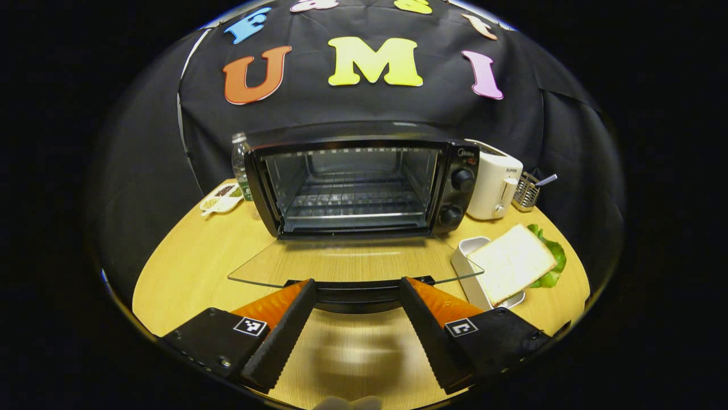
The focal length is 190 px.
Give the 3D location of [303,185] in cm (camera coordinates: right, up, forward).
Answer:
(-12.8, 6.3, 38.2)

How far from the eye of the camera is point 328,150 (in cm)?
19.9

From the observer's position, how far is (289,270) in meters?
0.251

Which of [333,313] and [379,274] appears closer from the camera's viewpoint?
[333,313]

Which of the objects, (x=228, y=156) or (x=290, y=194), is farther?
(x=228, y=156)

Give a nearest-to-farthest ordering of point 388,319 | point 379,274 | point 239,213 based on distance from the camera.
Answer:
point 388,319, point 379,274, point 239,213

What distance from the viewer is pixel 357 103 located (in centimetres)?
51.1

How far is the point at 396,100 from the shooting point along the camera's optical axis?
506 millimetres

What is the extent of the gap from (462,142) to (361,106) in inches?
18.00

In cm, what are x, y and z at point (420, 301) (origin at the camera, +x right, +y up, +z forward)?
(3.8, -6.9, 10.2)

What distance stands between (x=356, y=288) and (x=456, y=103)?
0.729 m

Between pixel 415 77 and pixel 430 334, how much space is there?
0.738 metres

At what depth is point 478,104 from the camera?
0.485 m

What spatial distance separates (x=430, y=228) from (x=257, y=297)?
293 millimetres

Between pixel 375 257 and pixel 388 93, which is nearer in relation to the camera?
pixel 375 257

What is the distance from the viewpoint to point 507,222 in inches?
12.49

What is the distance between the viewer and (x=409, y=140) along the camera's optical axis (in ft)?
0.637

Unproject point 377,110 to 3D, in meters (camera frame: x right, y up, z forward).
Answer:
(0.054, 0.383, 0.525)

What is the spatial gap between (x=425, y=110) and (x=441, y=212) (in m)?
0.495

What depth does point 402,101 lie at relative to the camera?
1.661 ft

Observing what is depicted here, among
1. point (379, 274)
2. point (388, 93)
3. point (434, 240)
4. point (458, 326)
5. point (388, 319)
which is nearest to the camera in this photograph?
point (458, 326)

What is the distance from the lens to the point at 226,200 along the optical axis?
0.399 meters

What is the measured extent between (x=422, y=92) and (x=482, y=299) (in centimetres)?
68.0
